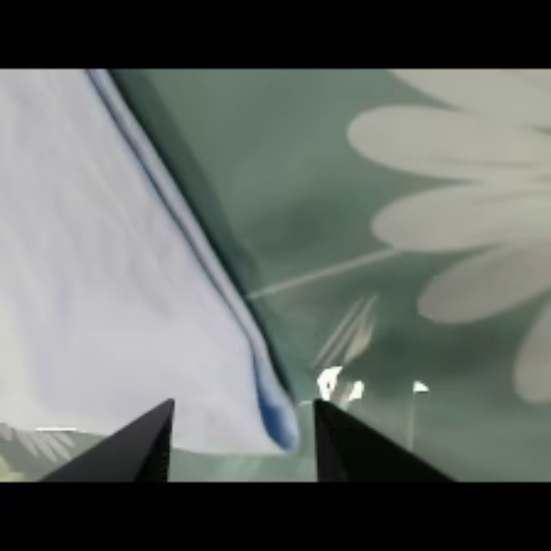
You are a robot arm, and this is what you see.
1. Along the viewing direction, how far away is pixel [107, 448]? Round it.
15 cm.
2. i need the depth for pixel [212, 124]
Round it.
15 cm.
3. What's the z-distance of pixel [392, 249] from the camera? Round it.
14 cm.
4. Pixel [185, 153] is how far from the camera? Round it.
16 cm.
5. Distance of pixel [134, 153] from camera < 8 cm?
No.
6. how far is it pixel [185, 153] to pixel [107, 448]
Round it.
8 cm.
